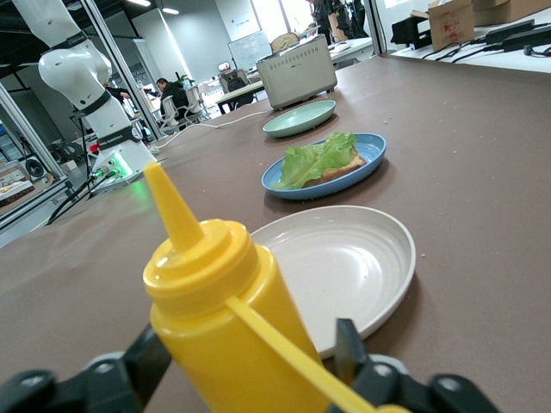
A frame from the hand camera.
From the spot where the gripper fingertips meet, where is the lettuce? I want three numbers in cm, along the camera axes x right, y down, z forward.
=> (5.3, -12.6, 32.5)
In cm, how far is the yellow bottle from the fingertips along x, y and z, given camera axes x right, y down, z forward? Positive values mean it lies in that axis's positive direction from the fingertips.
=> (-1.0, -4.3, -6.2)
